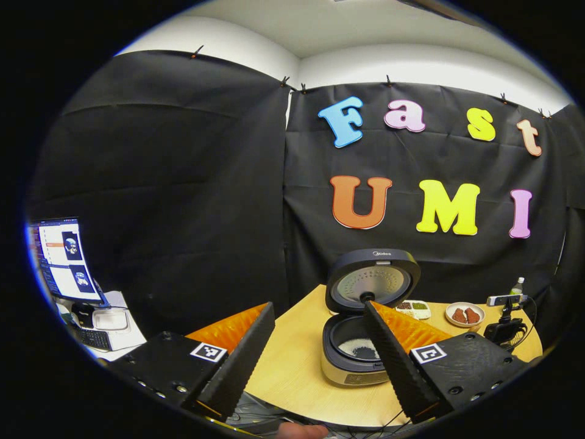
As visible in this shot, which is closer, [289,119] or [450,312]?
[450,312]

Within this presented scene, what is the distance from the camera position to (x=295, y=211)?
3.520ft

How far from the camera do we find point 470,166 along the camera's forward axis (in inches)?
24.42

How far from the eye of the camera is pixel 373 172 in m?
0.897

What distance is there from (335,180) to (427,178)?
0.481m

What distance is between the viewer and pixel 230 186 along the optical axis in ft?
2.853

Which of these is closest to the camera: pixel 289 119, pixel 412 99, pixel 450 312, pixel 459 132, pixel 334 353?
pixel 334 353

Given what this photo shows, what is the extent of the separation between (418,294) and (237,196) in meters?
1.077

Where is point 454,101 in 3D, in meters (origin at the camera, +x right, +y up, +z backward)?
(0.845, 0.769, -0.592)

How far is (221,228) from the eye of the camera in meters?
0.855

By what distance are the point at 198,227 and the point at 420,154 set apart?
111.4 centimetres

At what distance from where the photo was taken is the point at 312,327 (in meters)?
0.558

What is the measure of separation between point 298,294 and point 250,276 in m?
0.360

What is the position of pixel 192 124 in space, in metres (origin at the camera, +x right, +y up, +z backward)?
(-0.455, 0.455, -0.671)

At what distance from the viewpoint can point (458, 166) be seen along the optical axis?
661mm

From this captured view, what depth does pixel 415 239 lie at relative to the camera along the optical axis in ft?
2.664

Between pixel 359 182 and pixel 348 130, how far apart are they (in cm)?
34.1

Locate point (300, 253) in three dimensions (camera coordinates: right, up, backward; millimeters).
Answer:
(44, -223, -1097)

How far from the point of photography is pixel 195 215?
2.509 feet

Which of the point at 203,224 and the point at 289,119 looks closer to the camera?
the point at 203,224

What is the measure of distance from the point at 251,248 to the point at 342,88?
1165 mm

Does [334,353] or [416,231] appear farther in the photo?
[416,231]

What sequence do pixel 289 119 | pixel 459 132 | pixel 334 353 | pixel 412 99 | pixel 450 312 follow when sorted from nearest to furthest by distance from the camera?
1. pixel 334 353
2. pixel 450 312
3. pixel 459 132
4. pixel 412 99
5. pixel 289 119
